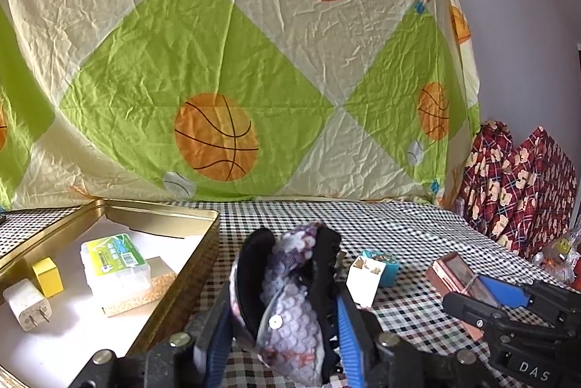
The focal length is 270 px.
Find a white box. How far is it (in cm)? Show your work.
Pixel: (363, 278)
Endpoints: (347, 276), (378, 286)
Apparent size = sqrt((378 - 347)^2 + (286 - 276)^2) = 33 px
Actual size ≈ 3.2 cm
Depth = focal length * actual size / apparent size = 270 * 3.2 / 33 = 26.2 cm
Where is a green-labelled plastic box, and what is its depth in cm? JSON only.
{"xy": [115, 268], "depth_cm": 17.0}
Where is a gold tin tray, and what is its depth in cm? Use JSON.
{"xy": [193, 268], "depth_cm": 22.1}
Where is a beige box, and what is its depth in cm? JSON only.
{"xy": [138, 296], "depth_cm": 19.3}
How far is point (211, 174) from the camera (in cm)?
46.6
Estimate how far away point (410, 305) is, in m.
0.260
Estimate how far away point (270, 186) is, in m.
0.517
